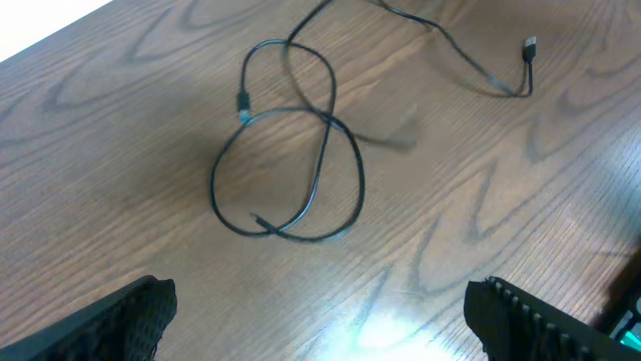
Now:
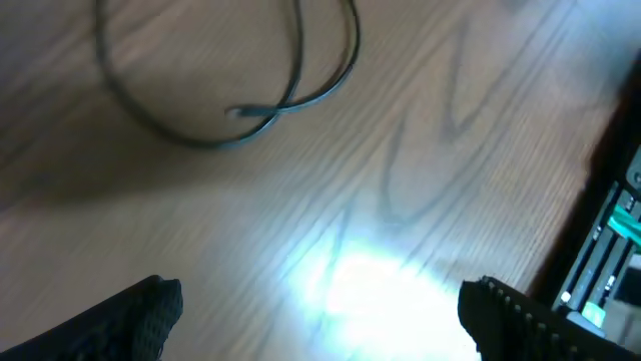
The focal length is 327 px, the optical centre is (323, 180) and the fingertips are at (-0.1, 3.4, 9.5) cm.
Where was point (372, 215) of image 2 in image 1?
[403, 282]
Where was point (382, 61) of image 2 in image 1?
[428, 179]
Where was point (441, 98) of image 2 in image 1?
[469, 211]
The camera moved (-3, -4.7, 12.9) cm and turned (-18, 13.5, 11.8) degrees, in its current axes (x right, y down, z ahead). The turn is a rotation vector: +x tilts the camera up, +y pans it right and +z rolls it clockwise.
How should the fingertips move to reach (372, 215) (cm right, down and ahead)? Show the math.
In image 1: (403, 282)
Lens distortion: small
With the camera's turn undone = (403, 282) rotated by (18, -13.5, -11.8) degrees = (330, 166)
Disparity in y = 166 - 215 = -49 px
Pixels from centre = 166 - 180 = -14 px
Depth = (focal length · move down - pixels from centre · move ahead) / disparity = (327 · (-4.7) - (-14) · 12.9) / (-49) = (-1536.9 - (-180.6)) / (-49) = -1356.3 / (-49) = 27.7 cm
Right of the camera = (x - centre x) · depth / focal length = (372 - 323) · 27.7 / 327 = 4.2 cm
Down from the camera = (y - centre y) · depth / focal length = (215 - 180) · 27.7 / 327 = 3.0 cm
Offset = (right, down, depth) - fingertips = (4.2, 3.0, 27.7) - (-0.1, 3.4, 9.5) = (4.3, -0.4, 18.2) cm
Would the fingertips close on that exact spot? no
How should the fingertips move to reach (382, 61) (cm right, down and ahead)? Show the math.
In image 1: (428, 179)
Lens distortion: small
With the camera's turn undone = (428, 179) rotated by (18, -13.5, -11.8) degrees = (338, 61)
Disparity in x = 338 - 382 = -44 px
Pixels from centre = 338 - 323 = 15 px
Depth = (focal length · move right - pixels from centre · move ahead) / disparity = (327 · (-3) - 15 · 12.9) / (-44) = (-981 - 193.5) / (-44) = -1174.5 / (-44) = 26.7 cm
Right of the camera = (x - centre x) · depth / focal length = (382 - 323) · 26.7 / 327 = 4.8 cm
Down from the camera = (y - centre y) · depth / focal length = (61 - 180) · 26.7 / 327 = -9.7 cm
Offset = (right, down, depth) - fingertips = (4.8, -9.7, 26.7) - (-0.1, 3.4, 9.5) = (4.9, -13.1, 17.2) cm
Would the fingertips close on that exact spot? no
